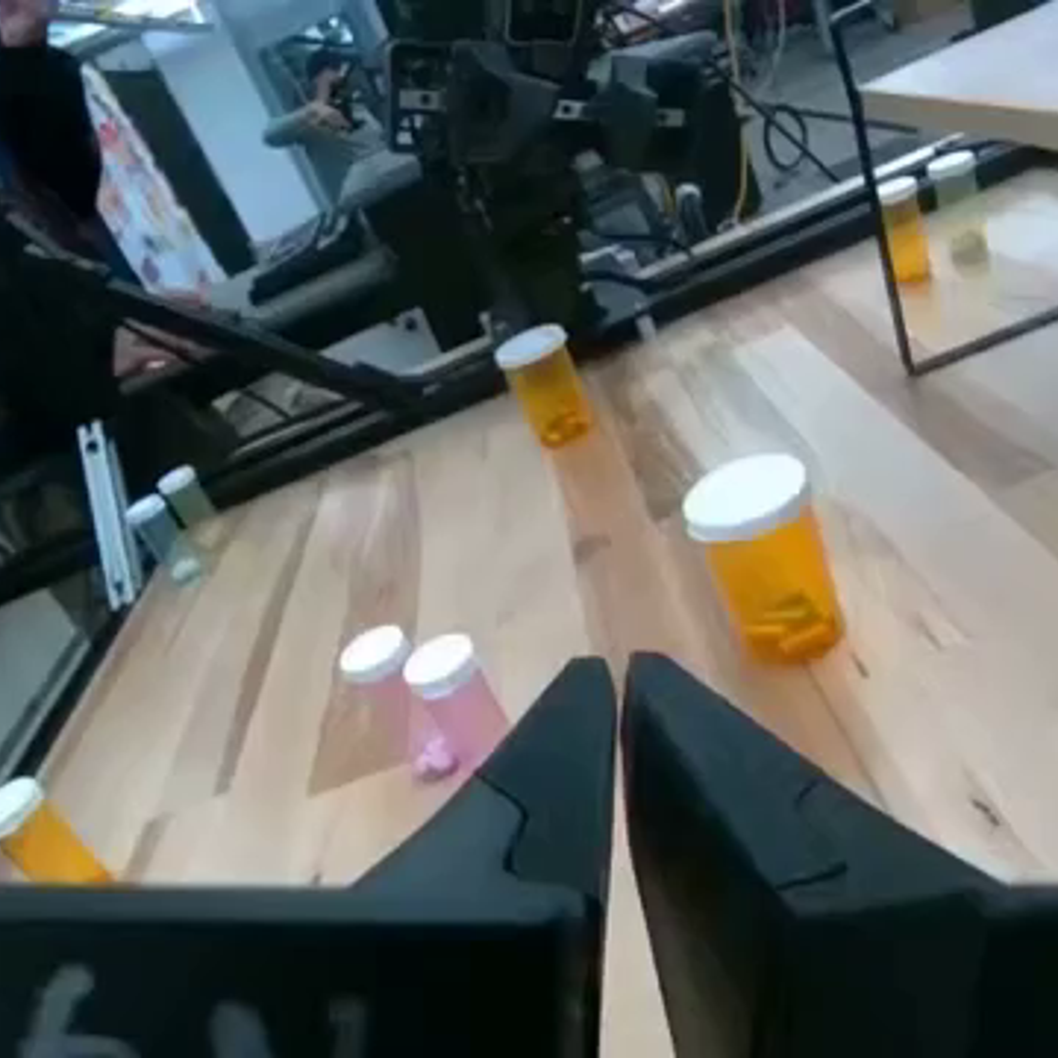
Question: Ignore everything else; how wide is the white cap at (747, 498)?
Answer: The white cap at (747, 498): about 0.040 metres.

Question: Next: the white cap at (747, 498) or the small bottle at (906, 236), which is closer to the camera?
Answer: The white cap, it seems.

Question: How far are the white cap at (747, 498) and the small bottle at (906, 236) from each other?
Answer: Around 0.315 metres, point to point.

